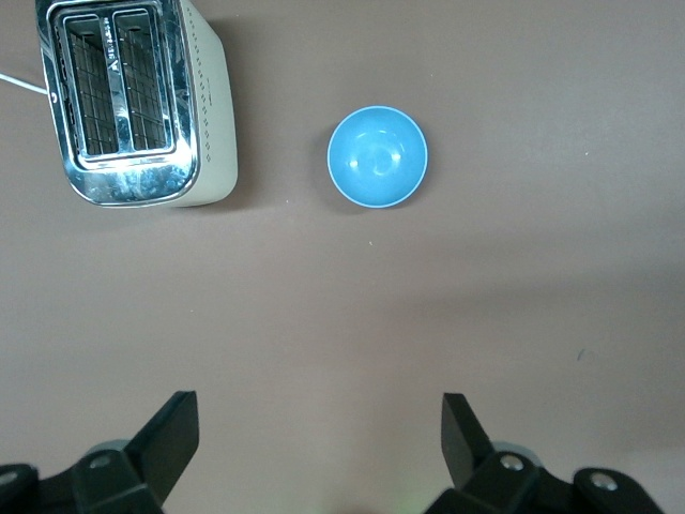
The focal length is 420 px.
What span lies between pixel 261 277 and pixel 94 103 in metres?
0.309

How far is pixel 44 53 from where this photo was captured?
44.7 centimetres

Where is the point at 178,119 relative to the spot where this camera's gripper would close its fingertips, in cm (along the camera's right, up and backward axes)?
(-17.1, 21.6, -28.3)

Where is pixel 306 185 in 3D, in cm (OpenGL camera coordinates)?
(-5.9, 11.3, -62.0)

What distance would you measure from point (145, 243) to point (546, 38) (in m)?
0.662

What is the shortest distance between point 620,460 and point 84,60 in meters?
0.945

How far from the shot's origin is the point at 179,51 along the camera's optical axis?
439mm

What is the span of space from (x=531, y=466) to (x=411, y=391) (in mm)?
579

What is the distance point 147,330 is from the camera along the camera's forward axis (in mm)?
653

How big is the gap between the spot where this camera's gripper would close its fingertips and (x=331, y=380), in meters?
0.511

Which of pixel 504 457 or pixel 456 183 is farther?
pixel 456 183

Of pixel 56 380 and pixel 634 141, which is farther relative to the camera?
pixel 56 380

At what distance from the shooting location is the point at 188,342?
65.4 centimetres

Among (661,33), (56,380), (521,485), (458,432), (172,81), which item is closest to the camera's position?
(521,485)

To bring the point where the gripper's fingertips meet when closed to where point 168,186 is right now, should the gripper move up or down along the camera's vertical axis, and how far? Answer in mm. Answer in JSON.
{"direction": "up", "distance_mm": 144}

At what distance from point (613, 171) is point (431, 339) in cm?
36.7

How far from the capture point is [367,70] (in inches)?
23.49

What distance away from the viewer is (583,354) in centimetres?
64.6

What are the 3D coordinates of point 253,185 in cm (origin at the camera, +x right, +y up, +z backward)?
(-13.9, 11.3, -62.0)

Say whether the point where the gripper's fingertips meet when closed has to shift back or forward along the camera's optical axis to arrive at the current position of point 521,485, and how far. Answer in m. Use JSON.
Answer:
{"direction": "back", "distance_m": 0.069}

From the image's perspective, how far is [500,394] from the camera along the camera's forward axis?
25.89 inches

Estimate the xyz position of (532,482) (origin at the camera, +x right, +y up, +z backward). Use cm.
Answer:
(4.4, -5.2, -9.7)

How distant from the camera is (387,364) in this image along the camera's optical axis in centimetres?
65.4

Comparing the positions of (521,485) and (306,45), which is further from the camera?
(306,45)

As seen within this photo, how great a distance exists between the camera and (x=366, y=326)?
646 mm

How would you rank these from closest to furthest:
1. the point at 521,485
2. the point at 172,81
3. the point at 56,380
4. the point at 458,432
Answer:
1. the point at 521,485
2. the point at 458,432
3. the point at 172,81
4. the point at 56,380

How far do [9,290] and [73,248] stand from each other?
12.7cm
